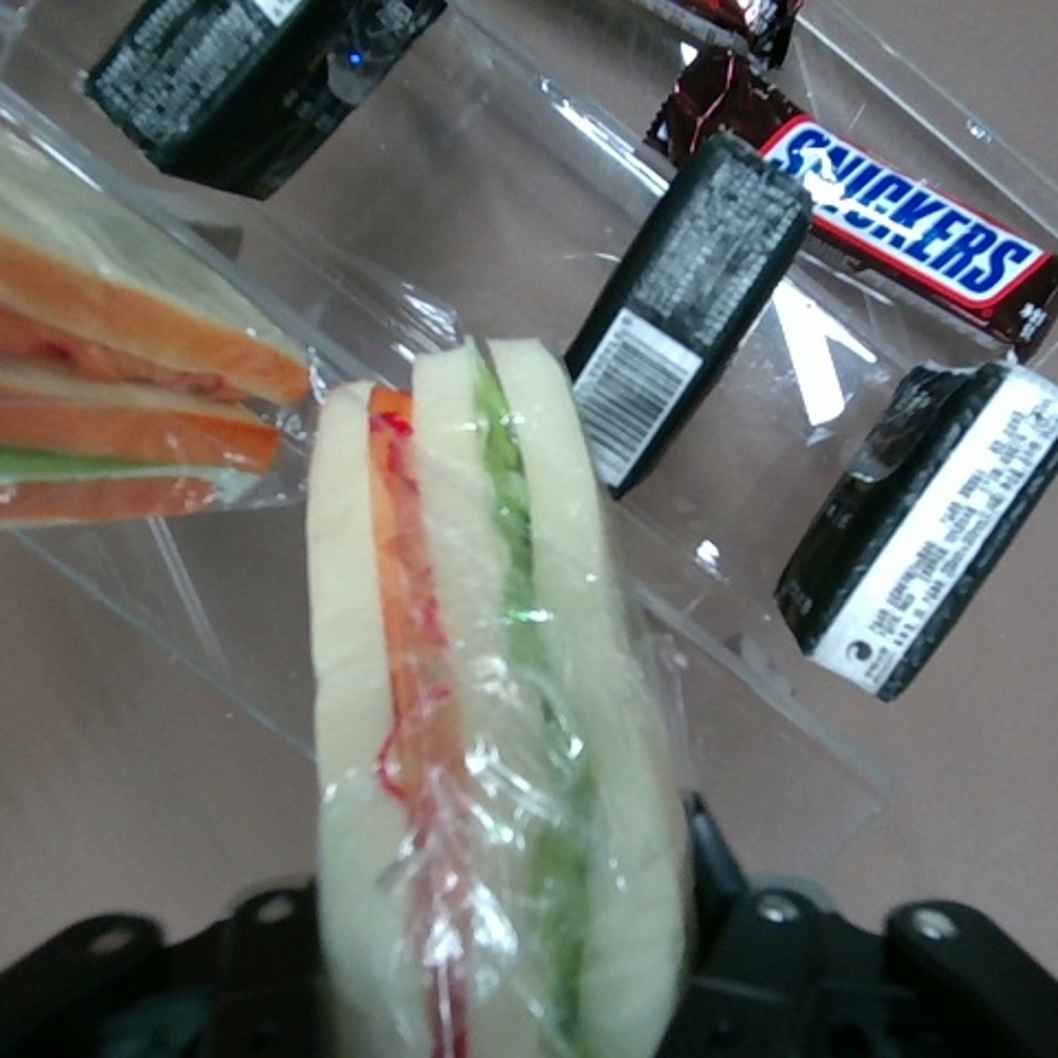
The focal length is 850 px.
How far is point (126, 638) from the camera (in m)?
0.34
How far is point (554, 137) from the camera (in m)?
0.30
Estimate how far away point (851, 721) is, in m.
0.33
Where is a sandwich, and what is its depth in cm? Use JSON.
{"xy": [503, 825], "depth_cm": 10.0}
